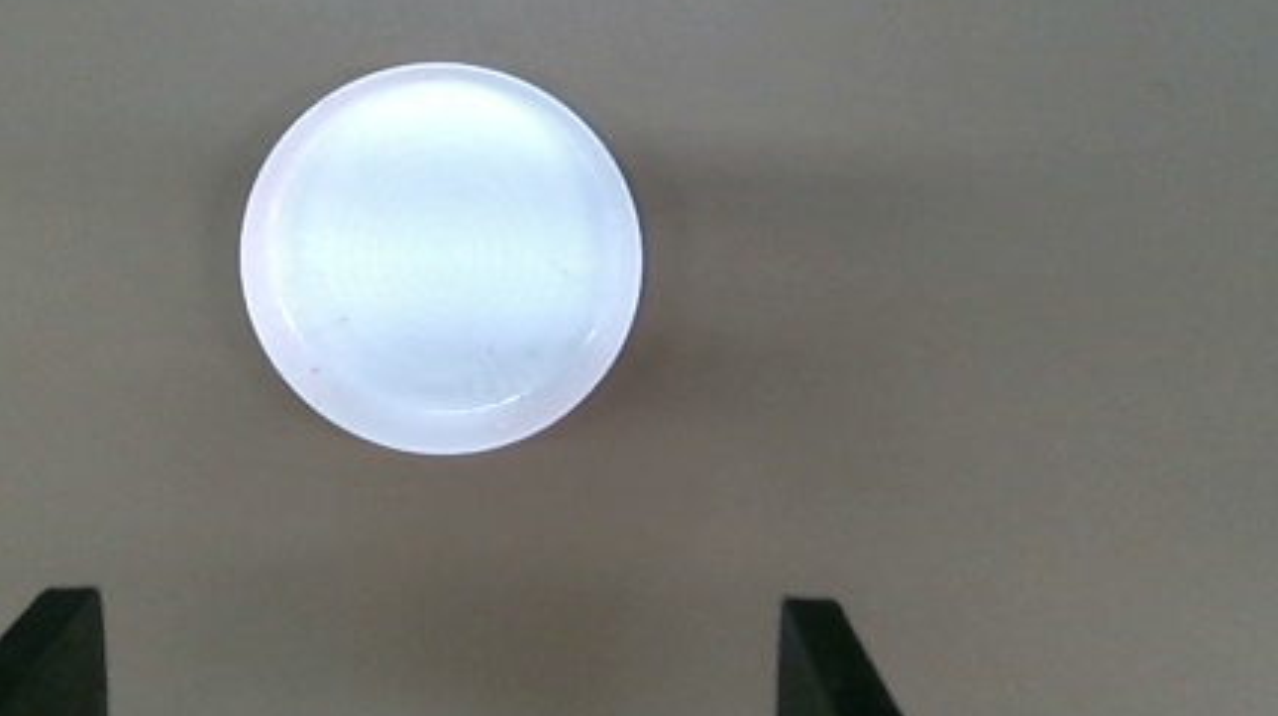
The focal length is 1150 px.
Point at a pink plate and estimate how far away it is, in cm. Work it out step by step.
Pixel: (438, 256)
Edge pixels: (263, 170), (622, 349)
Apparent span = √((622 - 263)² + (349 - 170)²) = 401 px
Real span ≈ 18.6 cm
Distance from the camera = focal length × real span / apparent span = 1150 × 18.6 / 401 = 53.3 cm
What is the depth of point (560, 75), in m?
0.536
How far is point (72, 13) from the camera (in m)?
0.532
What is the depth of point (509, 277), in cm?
54.1
